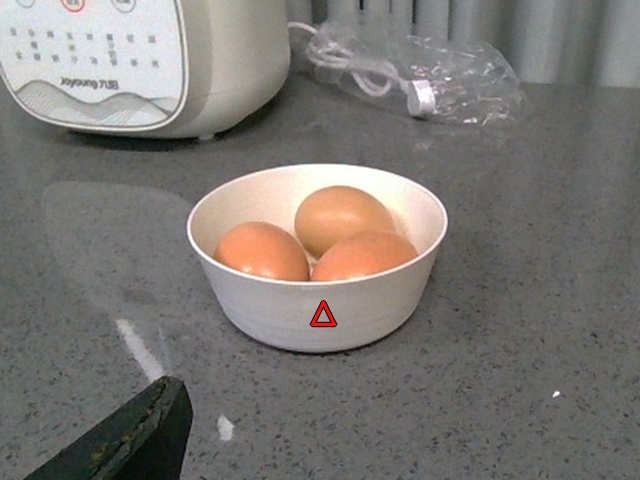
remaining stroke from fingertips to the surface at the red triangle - 0.128 m
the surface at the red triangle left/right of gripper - Left
